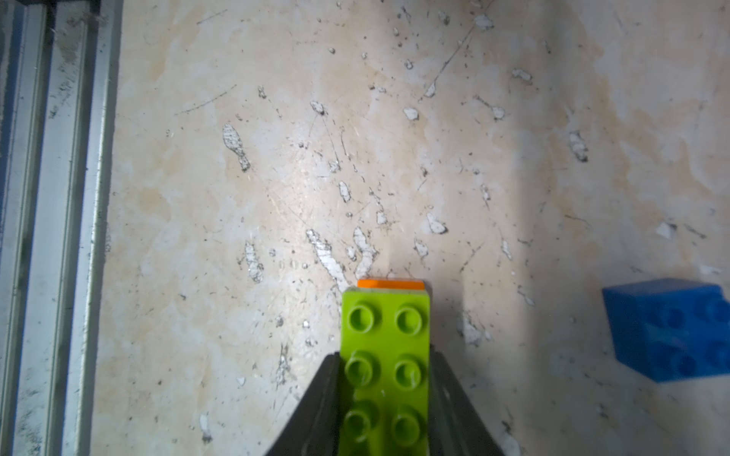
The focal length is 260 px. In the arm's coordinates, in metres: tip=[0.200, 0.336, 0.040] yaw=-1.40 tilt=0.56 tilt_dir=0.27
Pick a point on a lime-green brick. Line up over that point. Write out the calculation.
Lime-green brick: at (384, 316)
Where the gripper would land: (376, 368)
Offset right in the picture: about 0.004 m
Offset up in the picture: about 0.021 m
Picture right, in the arm's axes = (cos(yaw), sin(yaw)) = (cos(-1.40), sin(-1.40)) = (0.170, -0.985)
Picture up, in the arm's axes = (-sin(yaw), cos(yaw)) = (0.985, 0.170)
Move = offset right * picture right + offset up * picture up = 0.004 * (0.170, -0.985) + 0.021 * (0.985, 0.170) = (0.021, 0.000) m
Target = tip + move = (0.200, 0.336) + (0.021, 0.000) = (0.221, 0.336) m
Distance to move = sqrt(0.021^2 + 0.000^2) = 0.021 m
Lined up already (within 0.02 m)? 0.021 >= 0.02, so no
